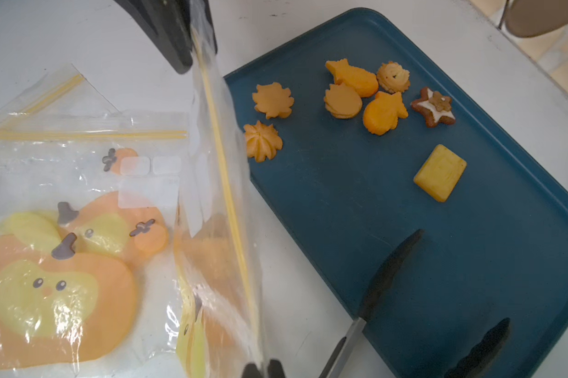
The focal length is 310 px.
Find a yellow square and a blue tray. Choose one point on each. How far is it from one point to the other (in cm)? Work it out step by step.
Yellow square: at (438, 175), depth ≈ 31.6 cm
Blue tray: at (512, 254), depth ≈ 30.8 cm
Gap in the image plane ≈ 10.1 cm
Depth gap = 31.6 − 30.8 = 0.8 cm
Total distance = √(gap in the image plane² + depth gap²) = √(10.1² + 0.8²) = 10.1 cm
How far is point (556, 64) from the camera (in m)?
0.410
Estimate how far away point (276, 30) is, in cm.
38.8
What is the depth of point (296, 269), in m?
0.284
